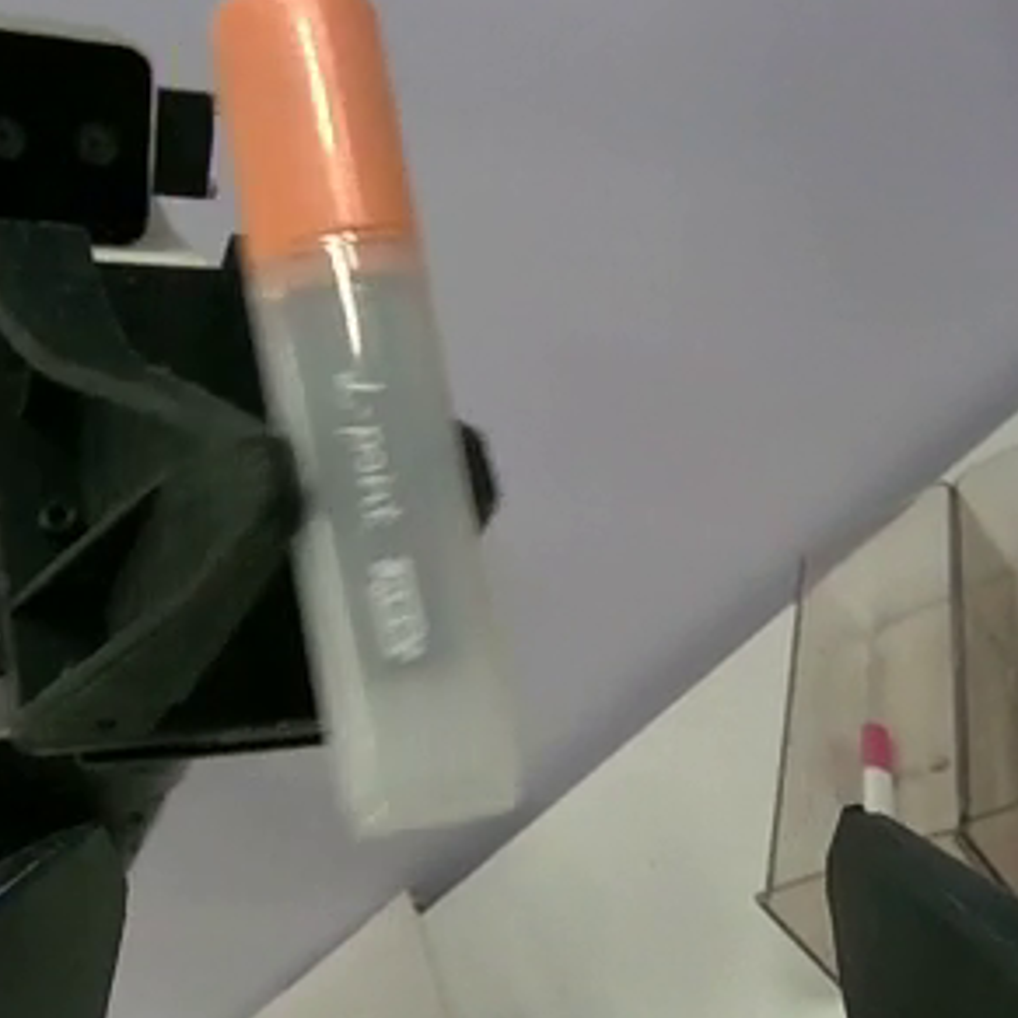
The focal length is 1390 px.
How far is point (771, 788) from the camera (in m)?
0.654
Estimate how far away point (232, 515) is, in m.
0.182
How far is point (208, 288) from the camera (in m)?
0.280
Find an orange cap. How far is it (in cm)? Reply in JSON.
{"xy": [309, 110], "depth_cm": 17.2}
